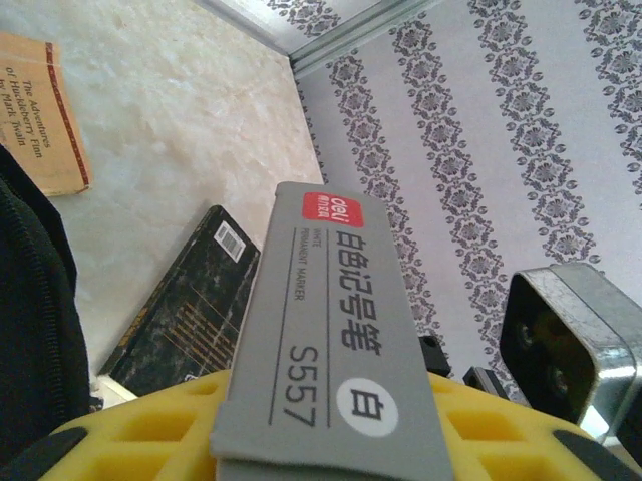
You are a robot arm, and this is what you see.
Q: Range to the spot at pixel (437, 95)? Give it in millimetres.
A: roughly 683 mm
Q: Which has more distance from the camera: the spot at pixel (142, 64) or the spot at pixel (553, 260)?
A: the spot at pixel (553, 260)
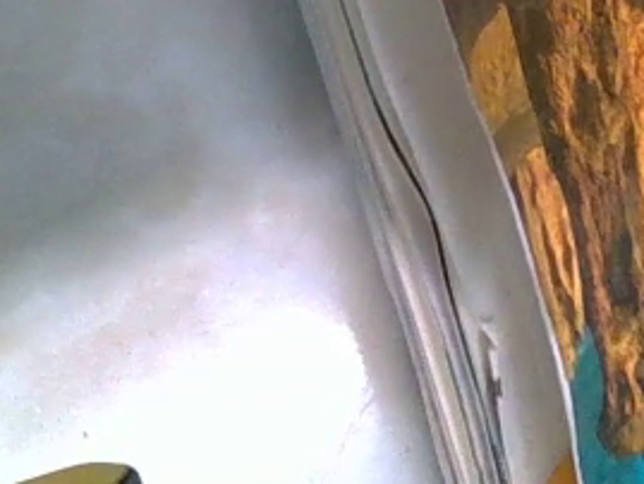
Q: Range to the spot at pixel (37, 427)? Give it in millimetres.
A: roughly 134 mm
